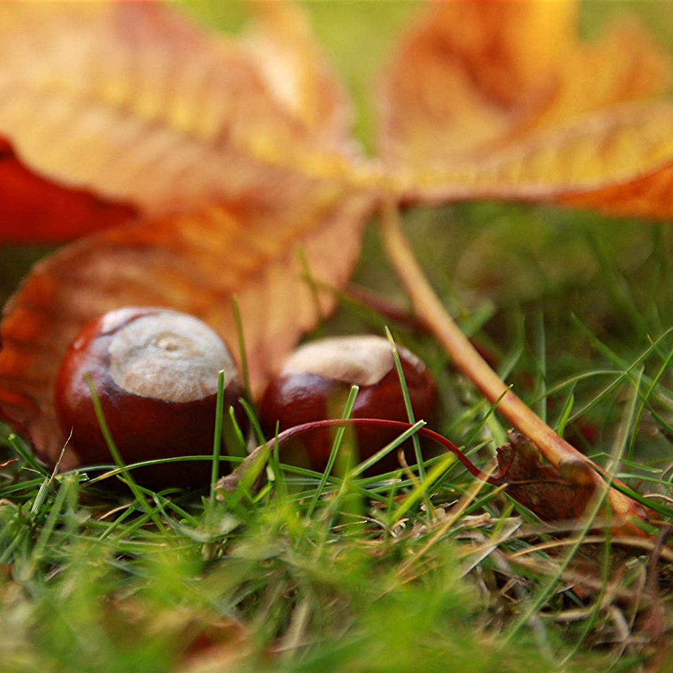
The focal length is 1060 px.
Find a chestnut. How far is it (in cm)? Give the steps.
Position in the image: (146, 392)
Opposite edges: (70, 347), (245, 430)
Span in the image = √((245 - 70)² + (430 - 347)²) = 194 px
Real span ≈ 3.3 cm
Depth = focal length · real span / span in the image = 1060 · 3.3 / 194 = 18.0 cm
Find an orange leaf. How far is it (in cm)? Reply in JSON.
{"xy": [174, 283], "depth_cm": 20.9}
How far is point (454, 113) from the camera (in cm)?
27.7
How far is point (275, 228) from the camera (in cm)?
22.2
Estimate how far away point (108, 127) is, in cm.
23.5
